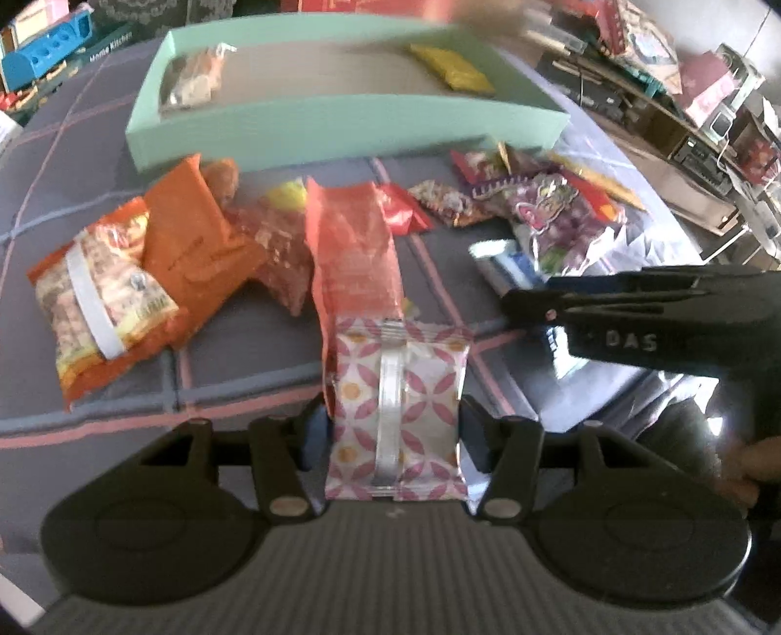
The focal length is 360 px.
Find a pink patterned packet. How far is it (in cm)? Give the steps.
Position in the image: (400, 373)
Edges: (335, 408), (457, 412)
Size in the image = sqrt((457 - 335)**2 + (412 - 408)**2) = 122 px
True size ~ 4.4 cm
Depth = focal length * true size / size in the image = 360 * 4.4 / 122 = 13.0 cm
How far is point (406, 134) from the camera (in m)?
0.256
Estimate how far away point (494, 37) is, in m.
0.658
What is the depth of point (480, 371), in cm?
19.4
